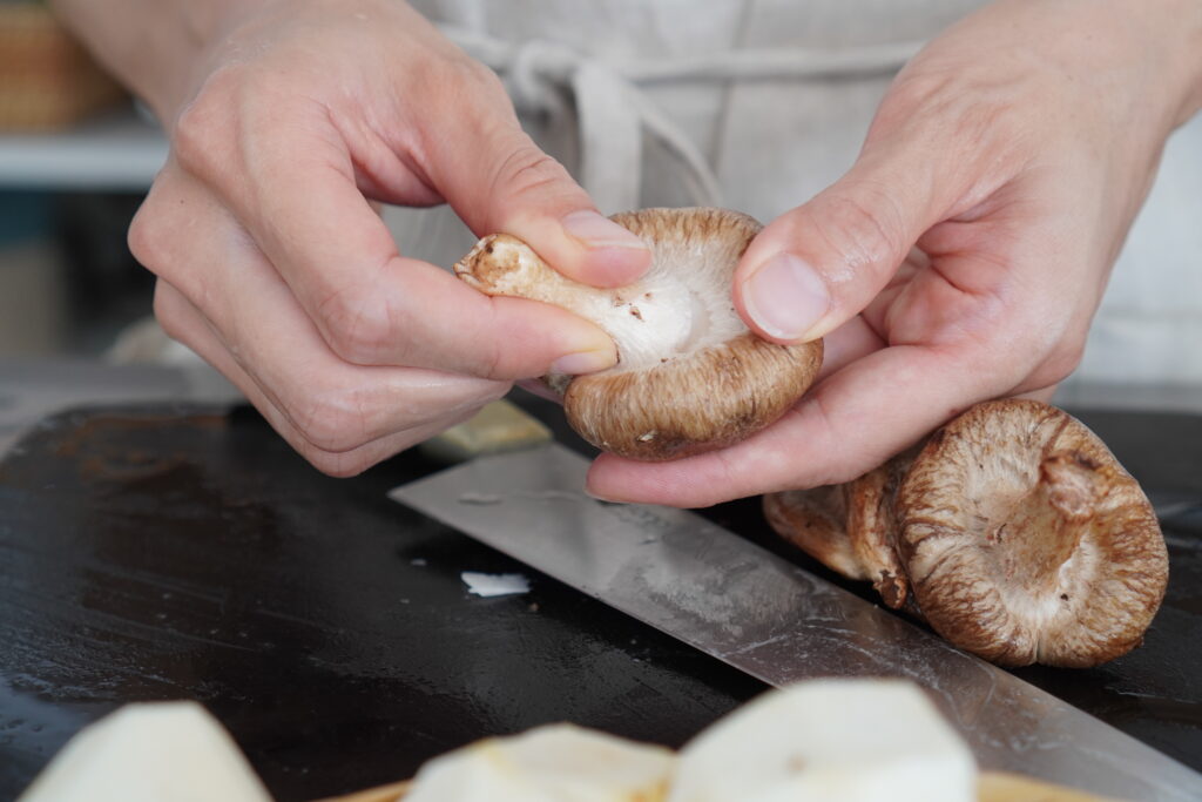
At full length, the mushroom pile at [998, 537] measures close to 3.5 in.
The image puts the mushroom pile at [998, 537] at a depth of 15.7 in.
